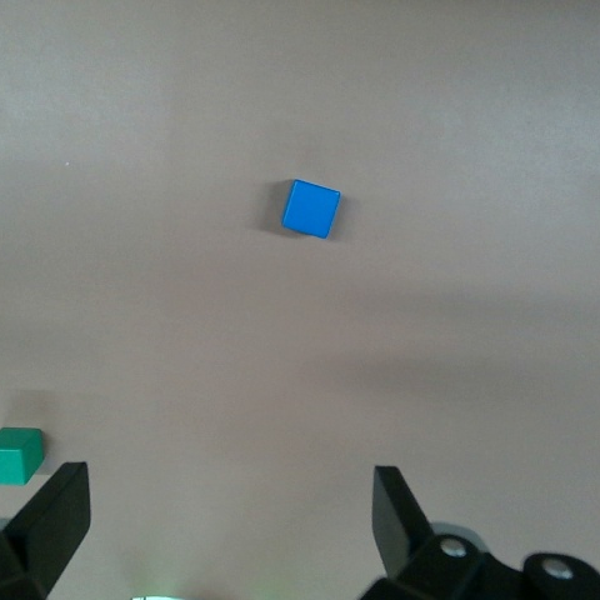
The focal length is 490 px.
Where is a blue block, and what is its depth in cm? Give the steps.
Location: (310, 209)
Edge pixels: (286, 202), (334, 216)
Apparent span = √((334 - 286)² + (216 - 202)²) = 50 px
True span ≈ 5.2 cm
Distance = focal length × true span / apparent span = 490 × 5.2 / 50 = 51.0 cm
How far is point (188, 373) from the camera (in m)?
0.591
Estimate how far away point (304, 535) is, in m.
0.654
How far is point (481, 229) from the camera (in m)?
0.553
